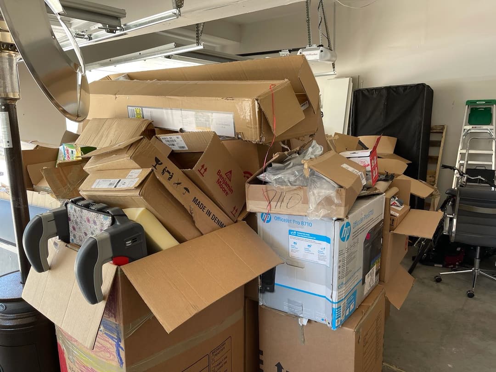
Planning a pinch grasp: is the hp officejet pro 8710 box at (324,261) narrower than the 3 feet finger gap? Return JSON. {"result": true}
I'm wondering how far the hp officejet pro 8710 box at (324,261) is from the clear plastic bag at (291,168). Use feet. Return JSON. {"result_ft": 1}
Please compare the hp officejet pro 8710 box at (324,261) and the crushed cardboard box at (246,73) and say which is nearer to the camera. Return JSON. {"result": "hp officejet pro 8710 box"}
please estimate depth for the red string
Use feet. Return JSON. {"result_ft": 6}
